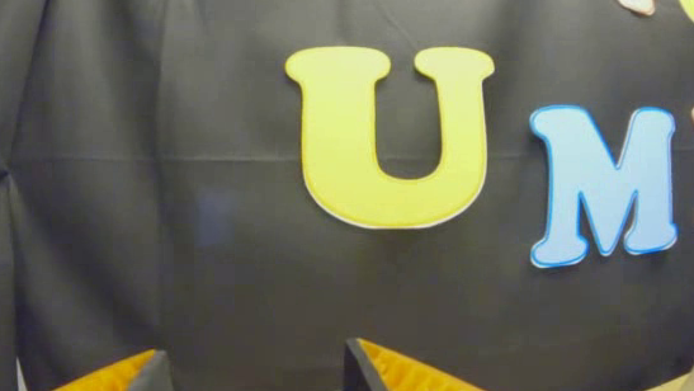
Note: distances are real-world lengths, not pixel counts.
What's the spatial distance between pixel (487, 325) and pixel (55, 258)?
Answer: 78.5 cm.
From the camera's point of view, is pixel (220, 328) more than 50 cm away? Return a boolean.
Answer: True
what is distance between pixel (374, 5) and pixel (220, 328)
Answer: 69.5 cm.
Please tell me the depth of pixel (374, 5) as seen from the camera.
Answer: 65.4 cm.
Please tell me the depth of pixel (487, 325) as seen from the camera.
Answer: 64.6 cm.
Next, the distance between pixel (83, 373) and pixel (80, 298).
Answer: 19.6 cm.
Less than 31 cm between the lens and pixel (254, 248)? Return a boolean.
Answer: False
